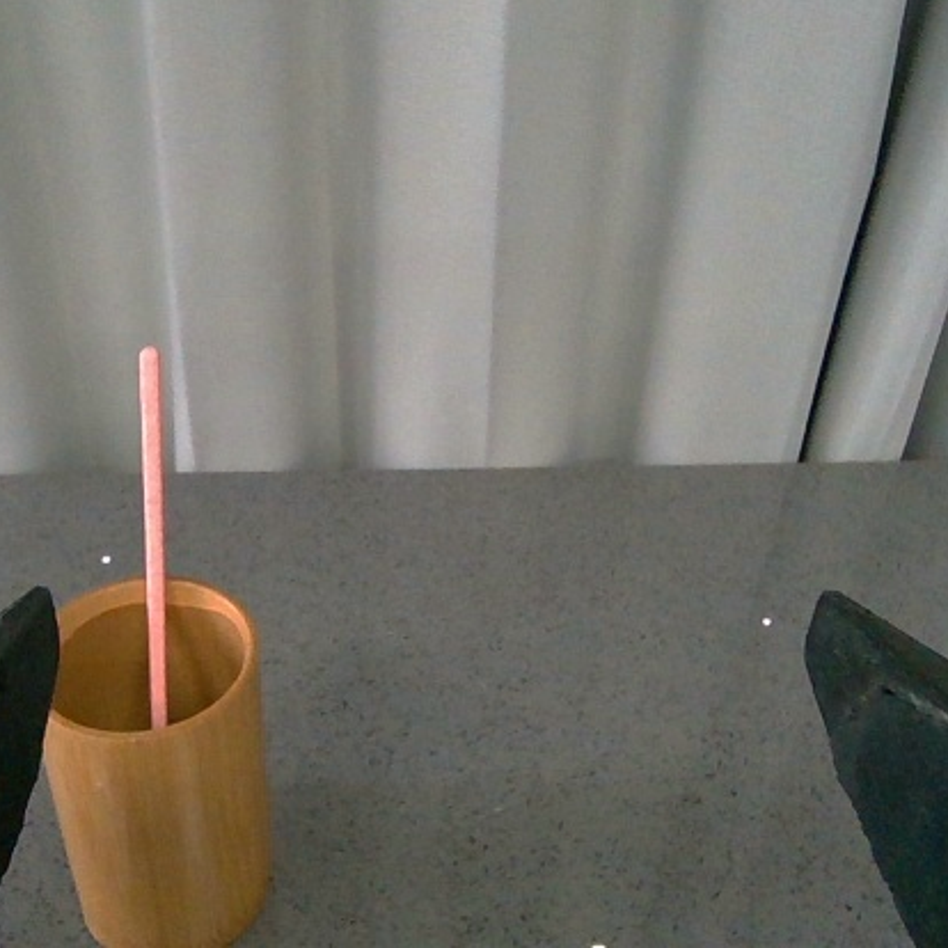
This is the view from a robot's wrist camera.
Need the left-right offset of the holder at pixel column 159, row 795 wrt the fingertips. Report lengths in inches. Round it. 3 in to the left
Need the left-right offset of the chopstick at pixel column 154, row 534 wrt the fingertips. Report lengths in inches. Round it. 3 in to the left
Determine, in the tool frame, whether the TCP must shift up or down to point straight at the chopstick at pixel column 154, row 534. down
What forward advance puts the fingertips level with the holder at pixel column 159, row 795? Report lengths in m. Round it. 0.12 m
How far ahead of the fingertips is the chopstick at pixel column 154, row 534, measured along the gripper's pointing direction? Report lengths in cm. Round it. 19 cm
